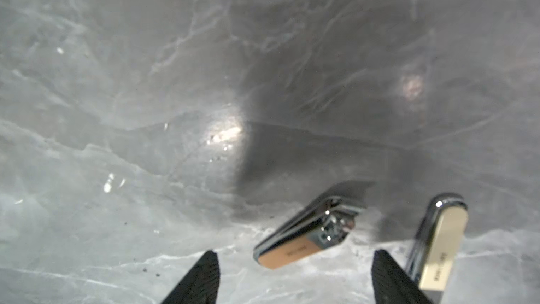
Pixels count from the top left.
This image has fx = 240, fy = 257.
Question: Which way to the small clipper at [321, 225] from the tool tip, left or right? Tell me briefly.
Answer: From what I can see, right.

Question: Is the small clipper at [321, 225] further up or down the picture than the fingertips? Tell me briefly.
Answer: The small clipper at [321, 225] is further up in the picture.

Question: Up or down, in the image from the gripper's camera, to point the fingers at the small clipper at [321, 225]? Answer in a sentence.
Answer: It has to go up to point at the small clipper at [321, 225].

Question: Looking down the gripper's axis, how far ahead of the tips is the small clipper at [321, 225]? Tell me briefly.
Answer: Roughly 0.01 meters ahead of the tips.

